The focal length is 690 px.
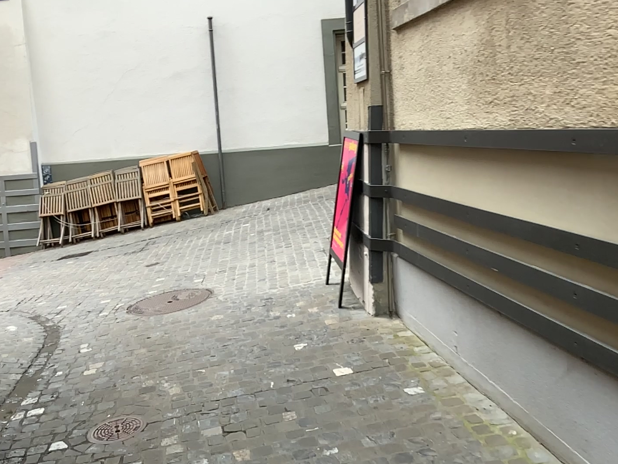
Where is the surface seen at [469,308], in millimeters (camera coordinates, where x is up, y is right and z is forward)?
(-380, 800, 3552)

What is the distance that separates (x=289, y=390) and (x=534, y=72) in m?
1.99

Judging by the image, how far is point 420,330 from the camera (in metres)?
4.26

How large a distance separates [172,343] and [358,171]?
1741mm

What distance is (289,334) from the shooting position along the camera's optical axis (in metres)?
4.57

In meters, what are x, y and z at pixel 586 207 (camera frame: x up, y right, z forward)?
(0.09, 0.97, 2.51)

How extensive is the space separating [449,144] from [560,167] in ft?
3.39

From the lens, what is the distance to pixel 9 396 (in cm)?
399

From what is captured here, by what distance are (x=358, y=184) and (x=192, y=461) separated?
7.86 feet

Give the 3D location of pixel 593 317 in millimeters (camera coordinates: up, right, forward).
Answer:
(-298, 987, 2501)

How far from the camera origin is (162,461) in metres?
3.09

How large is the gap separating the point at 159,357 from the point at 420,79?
7.78 ft

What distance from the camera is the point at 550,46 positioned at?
2652mm

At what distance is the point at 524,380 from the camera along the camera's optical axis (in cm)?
302

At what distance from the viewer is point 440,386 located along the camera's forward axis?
3.55 m

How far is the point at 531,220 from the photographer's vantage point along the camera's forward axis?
2.90 metres

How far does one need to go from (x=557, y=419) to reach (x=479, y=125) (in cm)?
135

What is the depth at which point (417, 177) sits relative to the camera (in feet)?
13.7
